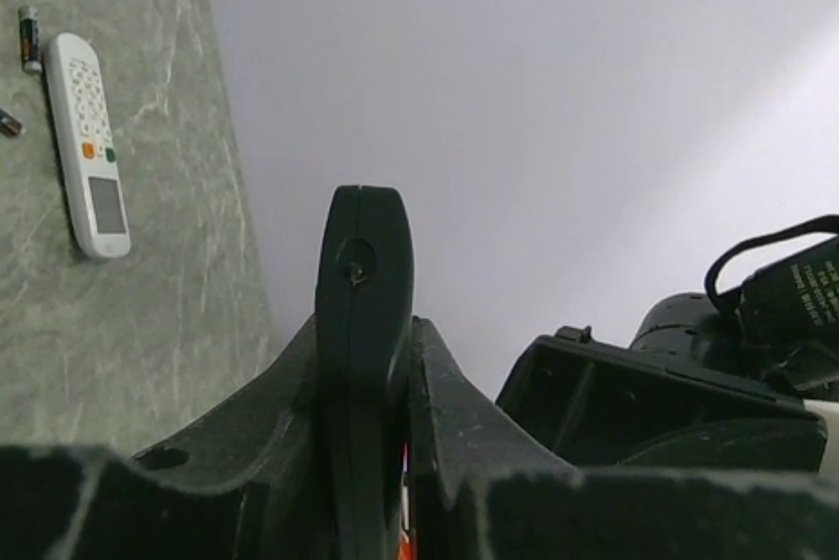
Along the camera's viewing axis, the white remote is 17.3 inches out.
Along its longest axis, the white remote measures 5.6 inches.
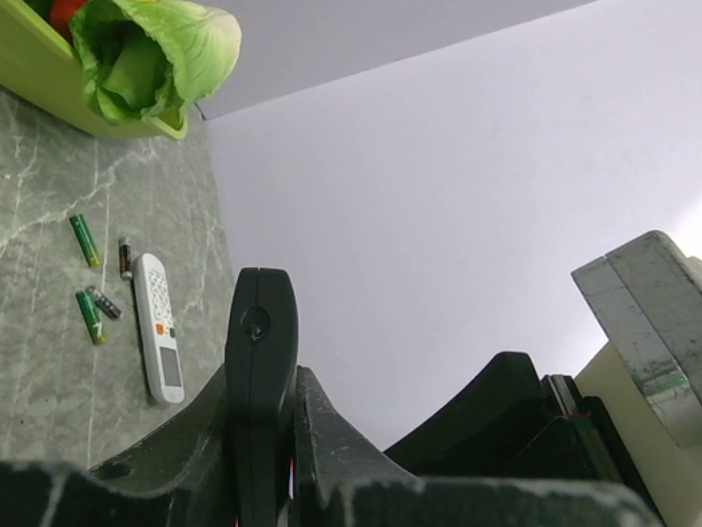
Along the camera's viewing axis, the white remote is 19.3 inches out.
